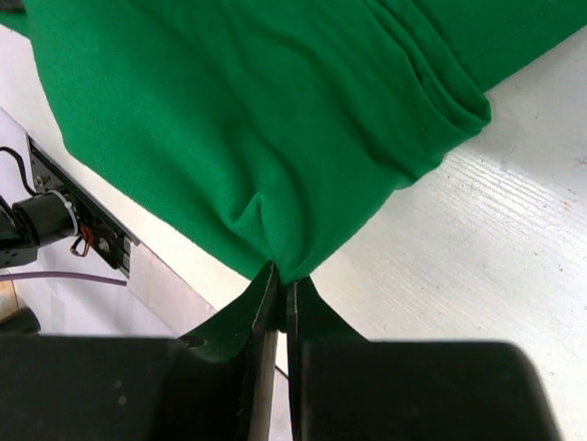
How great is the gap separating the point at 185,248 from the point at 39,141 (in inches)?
11.20

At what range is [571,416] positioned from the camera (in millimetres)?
224

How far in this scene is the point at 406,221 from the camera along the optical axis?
9.52 inches

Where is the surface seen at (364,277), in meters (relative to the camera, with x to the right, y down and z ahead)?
(0.051, 0.040, 0.279)

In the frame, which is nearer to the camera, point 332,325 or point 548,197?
point 332,325

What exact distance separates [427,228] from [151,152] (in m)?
0.16

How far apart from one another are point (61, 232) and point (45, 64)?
1.331 ft

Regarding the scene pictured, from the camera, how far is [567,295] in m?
0.20

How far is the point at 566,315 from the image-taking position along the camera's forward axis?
0.20 m

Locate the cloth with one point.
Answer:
[232,109]

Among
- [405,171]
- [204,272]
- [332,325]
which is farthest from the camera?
[204,272]

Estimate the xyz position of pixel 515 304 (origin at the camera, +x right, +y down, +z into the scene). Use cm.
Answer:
(12.7, 4.8, 22.0)

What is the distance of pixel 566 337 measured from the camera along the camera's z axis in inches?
8.22

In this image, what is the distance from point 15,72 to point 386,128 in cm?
50.2

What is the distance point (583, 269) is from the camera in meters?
0.19

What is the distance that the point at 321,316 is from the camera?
9.2 centimetres

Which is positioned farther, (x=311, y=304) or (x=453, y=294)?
(x=453, y=294)

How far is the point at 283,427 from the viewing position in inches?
2.59
